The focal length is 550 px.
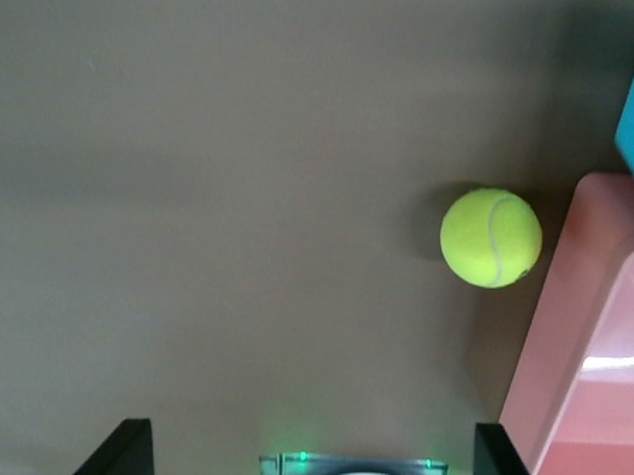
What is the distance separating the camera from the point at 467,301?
43.5 centimetres

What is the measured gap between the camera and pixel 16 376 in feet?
1.686

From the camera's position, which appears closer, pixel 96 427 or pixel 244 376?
pixel 244 376

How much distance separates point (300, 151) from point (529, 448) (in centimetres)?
28.3

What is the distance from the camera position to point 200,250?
420 millimetres

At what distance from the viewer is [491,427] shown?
0.139m

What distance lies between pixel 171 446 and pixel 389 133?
0.401 m

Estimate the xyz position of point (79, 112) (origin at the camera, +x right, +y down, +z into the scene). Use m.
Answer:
(-0.151, -0.080, 0.360)

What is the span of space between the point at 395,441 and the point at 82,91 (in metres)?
0.421

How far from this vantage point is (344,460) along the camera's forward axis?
0.568m

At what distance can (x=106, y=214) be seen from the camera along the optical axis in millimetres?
404

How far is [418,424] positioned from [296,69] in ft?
1.187

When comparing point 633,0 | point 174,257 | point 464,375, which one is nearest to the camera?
point 633,0

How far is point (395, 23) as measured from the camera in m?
0.315

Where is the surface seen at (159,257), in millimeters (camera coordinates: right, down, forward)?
(-119, 16, 425)

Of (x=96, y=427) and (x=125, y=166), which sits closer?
(x=125, y=166)

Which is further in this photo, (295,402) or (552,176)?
(295,402)

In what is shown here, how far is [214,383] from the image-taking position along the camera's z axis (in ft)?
1.662

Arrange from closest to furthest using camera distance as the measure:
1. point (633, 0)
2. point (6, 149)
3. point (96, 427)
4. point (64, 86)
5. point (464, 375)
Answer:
point (633, 0)
point (64, 86)
point (6, 149)
point (464, 375)
point (96, 427)

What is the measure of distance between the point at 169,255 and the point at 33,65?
156 millimetres

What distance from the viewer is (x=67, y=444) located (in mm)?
572

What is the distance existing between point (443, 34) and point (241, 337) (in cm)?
29.0

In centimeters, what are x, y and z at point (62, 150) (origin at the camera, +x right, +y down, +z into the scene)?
(-16.9, -5.8, 37.6)
